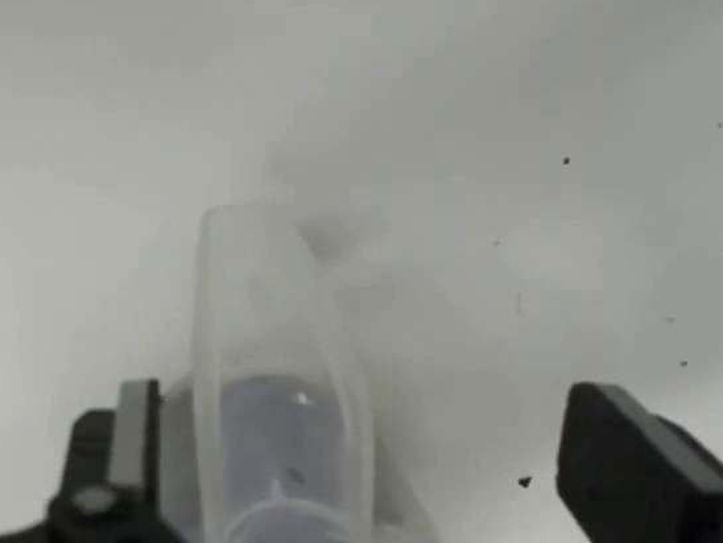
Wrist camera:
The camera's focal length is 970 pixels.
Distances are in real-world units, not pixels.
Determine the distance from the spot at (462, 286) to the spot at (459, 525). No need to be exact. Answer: approx. 7 centimeters
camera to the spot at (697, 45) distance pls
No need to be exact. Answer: approx. 23 centimeters
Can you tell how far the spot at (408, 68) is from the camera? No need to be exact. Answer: approx. 22 centimeters
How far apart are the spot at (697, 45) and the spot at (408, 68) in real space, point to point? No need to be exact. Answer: approx. 6 centimeters
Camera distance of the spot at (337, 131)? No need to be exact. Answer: approx. 22 centimeters
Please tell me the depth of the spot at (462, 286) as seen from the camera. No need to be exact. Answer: approx. 24 centimeters
